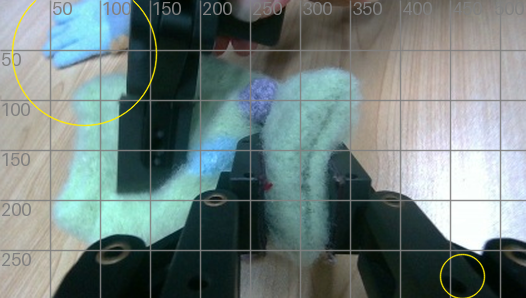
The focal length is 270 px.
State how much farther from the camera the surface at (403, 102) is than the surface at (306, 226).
1.8 inches

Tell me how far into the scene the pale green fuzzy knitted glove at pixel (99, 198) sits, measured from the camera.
3.7 inches

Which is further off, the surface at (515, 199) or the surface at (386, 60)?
The surface at (386, 60)

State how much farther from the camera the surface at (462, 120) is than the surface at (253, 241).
1.5 inches

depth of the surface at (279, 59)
6.4 inches

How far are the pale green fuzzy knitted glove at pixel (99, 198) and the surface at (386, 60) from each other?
5.7 inches

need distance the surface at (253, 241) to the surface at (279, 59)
4.6 inches

